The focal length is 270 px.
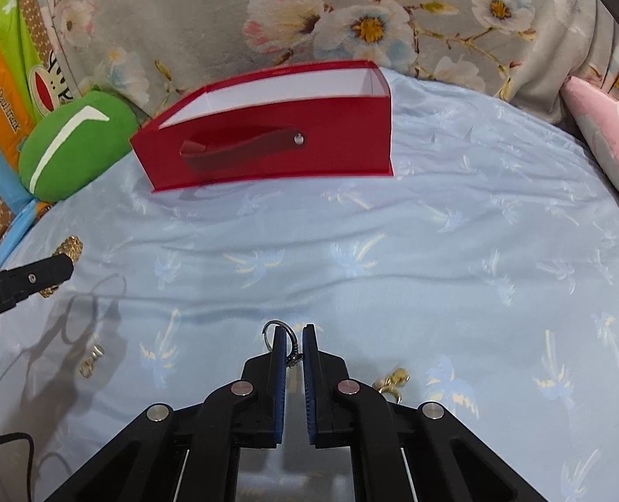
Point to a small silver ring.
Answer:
(295, 357)

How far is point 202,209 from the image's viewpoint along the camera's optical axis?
0.913ft

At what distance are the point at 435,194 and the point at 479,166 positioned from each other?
112 mm

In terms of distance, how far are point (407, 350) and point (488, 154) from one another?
329 millimetres

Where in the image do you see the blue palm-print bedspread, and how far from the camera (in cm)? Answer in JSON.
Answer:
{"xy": [469, 259], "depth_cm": 18.4}

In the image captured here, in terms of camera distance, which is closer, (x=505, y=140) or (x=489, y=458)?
(x=489, y=458)

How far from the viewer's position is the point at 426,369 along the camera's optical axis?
131 millimetres

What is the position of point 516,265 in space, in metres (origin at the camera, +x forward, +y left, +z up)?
(0.172, -0.167, -0.009)

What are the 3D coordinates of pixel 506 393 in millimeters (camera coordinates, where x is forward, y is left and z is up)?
(109, -115, -78)

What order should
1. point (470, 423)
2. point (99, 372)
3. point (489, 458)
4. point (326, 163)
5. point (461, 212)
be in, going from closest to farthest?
point (489, 458)
point (470, 423)
point (99, 372)
point (461, 212)
point (326, 163)

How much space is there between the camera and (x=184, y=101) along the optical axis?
39.0 centimetres

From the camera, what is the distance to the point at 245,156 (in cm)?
27.1

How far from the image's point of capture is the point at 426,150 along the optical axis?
325 mm

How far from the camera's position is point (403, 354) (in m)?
0.140

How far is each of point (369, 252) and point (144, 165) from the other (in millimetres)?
316

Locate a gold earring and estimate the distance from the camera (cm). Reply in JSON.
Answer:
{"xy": [394, 382], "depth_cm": 12.9}

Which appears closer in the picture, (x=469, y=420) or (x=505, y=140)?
(x=469, y=420)

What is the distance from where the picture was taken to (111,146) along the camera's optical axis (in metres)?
0.492

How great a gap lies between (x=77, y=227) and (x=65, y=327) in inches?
8.99

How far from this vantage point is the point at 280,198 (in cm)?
27.2
